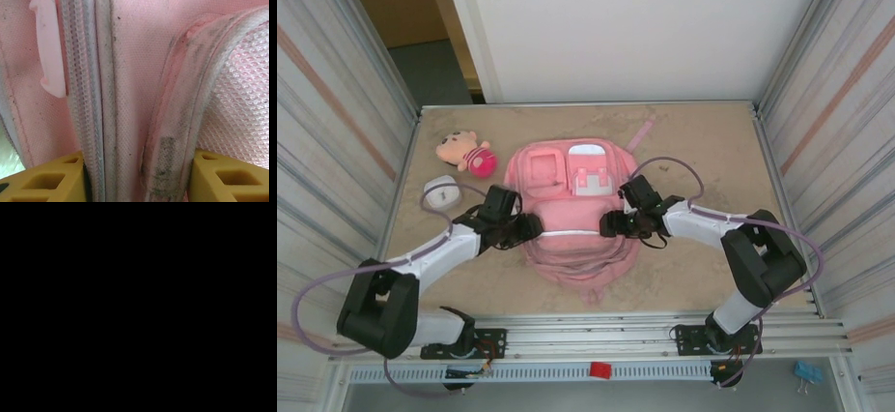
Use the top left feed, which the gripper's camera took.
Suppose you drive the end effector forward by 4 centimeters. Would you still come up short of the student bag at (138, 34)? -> No.
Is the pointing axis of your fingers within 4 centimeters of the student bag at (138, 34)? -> No.
